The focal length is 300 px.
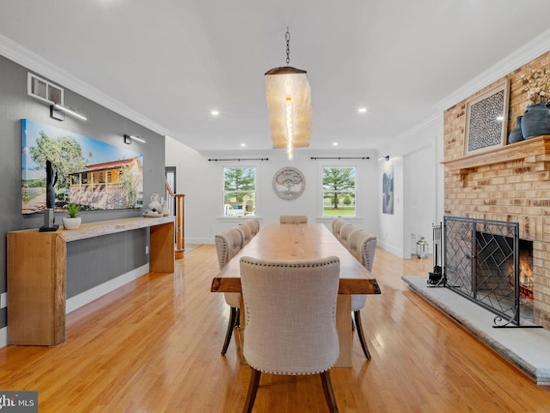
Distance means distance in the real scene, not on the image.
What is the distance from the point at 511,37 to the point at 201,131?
4504 mm

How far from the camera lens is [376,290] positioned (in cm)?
155

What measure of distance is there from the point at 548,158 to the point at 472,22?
46.3 inches

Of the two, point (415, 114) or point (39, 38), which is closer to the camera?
point (39, 38)

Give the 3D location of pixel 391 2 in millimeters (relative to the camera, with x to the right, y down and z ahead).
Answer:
(726, -1264, 1876)

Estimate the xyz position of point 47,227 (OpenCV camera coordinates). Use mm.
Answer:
(-1912, 180, 2601)

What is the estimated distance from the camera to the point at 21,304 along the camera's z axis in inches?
98.0

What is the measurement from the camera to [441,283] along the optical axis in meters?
3.68

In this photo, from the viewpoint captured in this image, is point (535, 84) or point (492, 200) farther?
point (492, 200)

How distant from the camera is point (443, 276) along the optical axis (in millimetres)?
3737

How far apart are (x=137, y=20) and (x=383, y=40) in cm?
179

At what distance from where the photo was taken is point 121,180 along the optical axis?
416cm

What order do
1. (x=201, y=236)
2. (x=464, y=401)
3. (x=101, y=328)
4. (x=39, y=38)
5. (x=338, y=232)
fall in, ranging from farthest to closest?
(x=201, y=236)
(x=338, y=232)
(x=101, y=328)
(x=39, y=38)
(x=464, y=401)

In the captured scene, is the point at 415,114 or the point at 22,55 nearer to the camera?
the point at 22,55

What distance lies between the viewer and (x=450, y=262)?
3.78 m

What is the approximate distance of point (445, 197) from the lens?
12.9ft

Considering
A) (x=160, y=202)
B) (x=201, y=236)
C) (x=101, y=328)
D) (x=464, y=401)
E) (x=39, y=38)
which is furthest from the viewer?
(x=201, y=236)

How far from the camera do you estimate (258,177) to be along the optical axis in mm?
7853

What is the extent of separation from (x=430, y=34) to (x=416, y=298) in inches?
110

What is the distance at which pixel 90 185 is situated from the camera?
356 cm

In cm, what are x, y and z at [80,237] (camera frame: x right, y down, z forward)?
(-174, 28, 276)

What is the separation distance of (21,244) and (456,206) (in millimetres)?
4424

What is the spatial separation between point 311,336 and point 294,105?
1.81m
